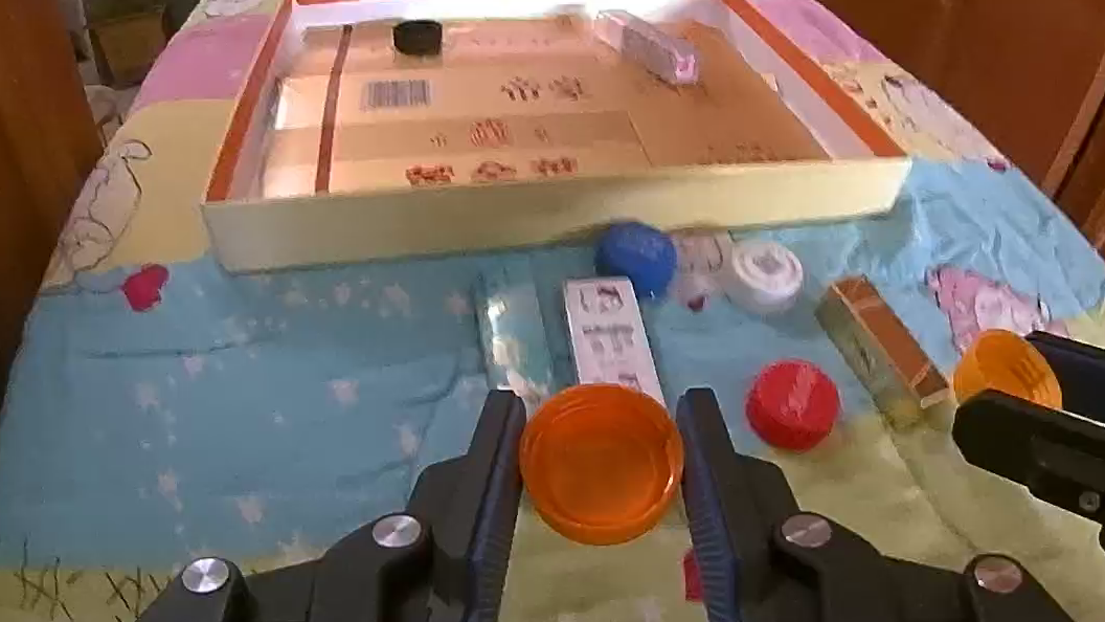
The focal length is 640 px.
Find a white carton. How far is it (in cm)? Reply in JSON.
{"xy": [611, 338], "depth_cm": 20.7}
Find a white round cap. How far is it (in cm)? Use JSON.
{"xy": [765, 275], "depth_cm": 23.4}
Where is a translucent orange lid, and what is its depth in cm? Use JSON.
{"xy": [603, 464], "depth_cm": 11.3}
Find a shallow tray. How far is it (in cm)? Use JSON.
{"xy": [548, 223], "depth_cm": 24.2}
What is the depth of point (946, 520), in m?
0.17
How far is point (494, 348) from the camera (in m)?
0.20
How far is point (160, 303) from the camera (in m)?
0.20
